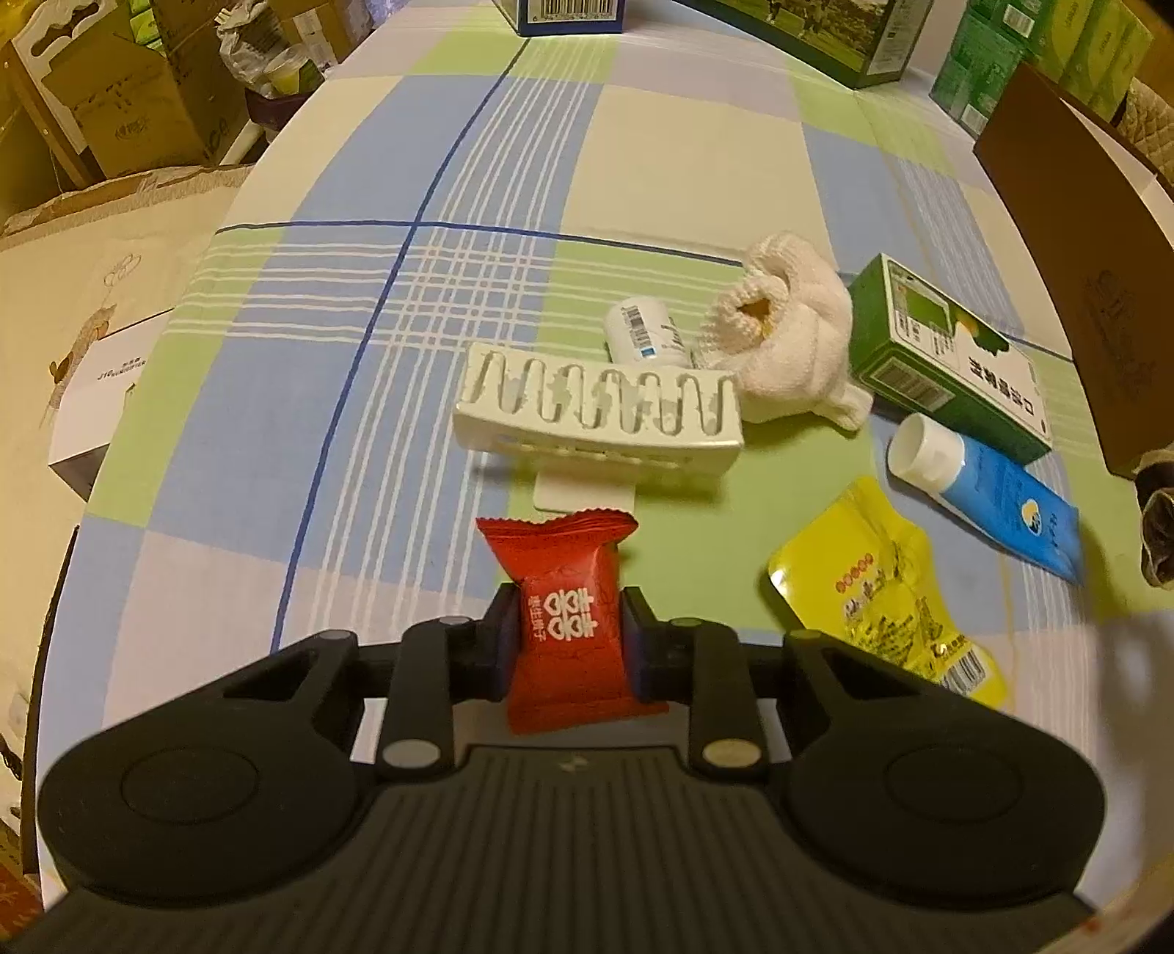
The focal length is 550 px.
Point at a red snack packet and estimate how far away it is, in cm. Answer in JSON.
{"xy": [569, 674], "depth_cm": 13.6}
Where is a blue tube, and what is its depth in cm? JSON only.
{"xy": [960, 472], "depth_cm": 17.9}
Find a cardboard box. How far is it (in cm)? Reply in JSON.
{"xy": [919, 349], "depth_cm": 17.9}
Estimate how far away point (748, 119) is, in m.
0.311
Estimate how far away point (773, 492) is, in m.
0.197
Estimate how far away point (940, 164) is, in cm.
32.6
